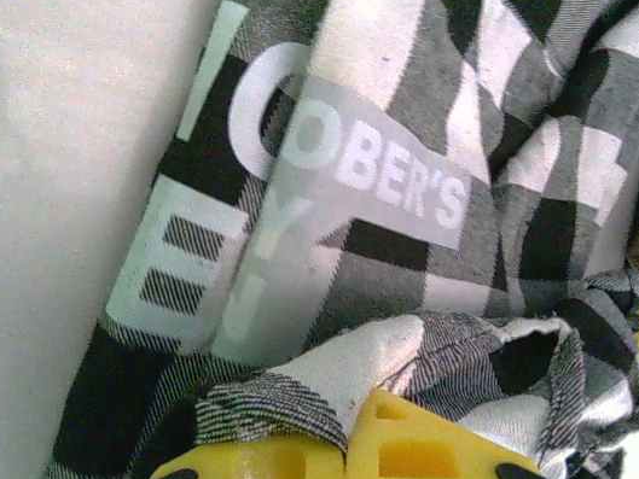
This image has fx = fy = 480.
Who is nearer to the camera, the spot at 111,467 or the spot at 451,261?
the spot at 111,467
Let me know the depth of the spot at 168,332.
about 11.8 cm
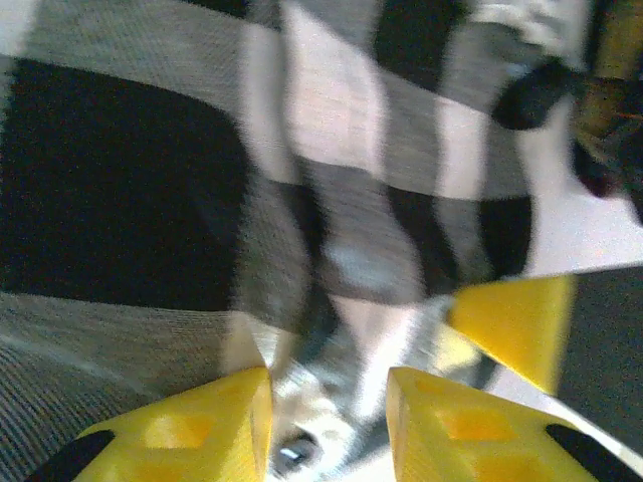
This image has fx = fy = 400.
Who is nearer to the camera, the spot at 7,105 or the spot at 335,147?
the spot at 7,105
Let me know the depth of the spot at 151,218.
about 7.2 cm
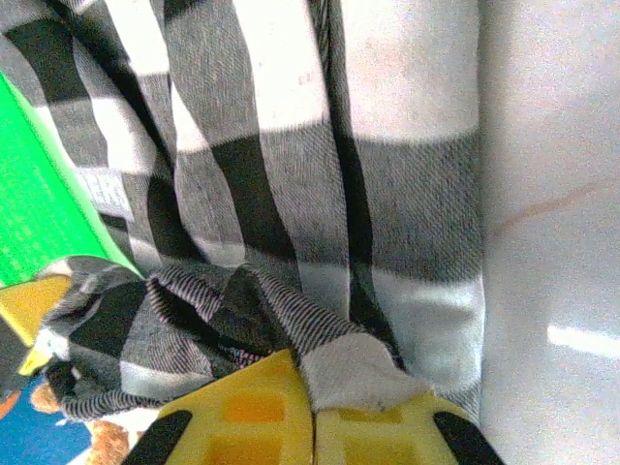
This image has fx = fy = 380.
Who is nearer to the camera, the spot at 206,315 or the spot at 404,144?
the spot at 404,144
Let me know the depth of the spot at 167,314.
about 13.7 cm
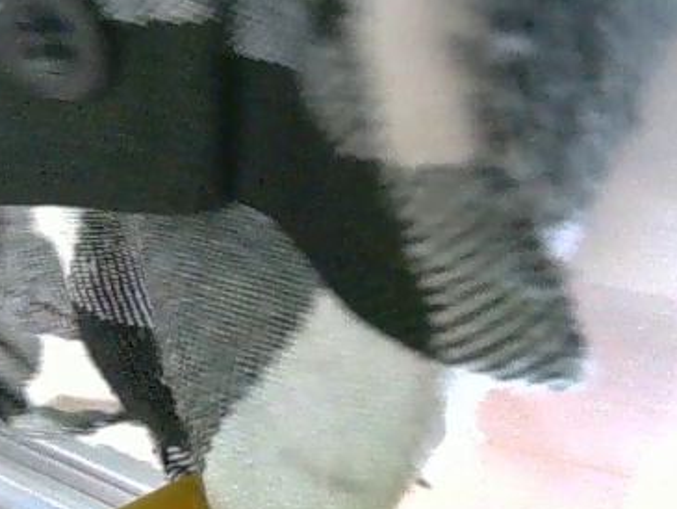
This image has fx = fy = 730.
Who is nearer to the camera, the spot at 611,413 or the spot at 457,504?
the spot at 611,413
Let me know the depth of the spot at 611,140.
about 9.4 cm
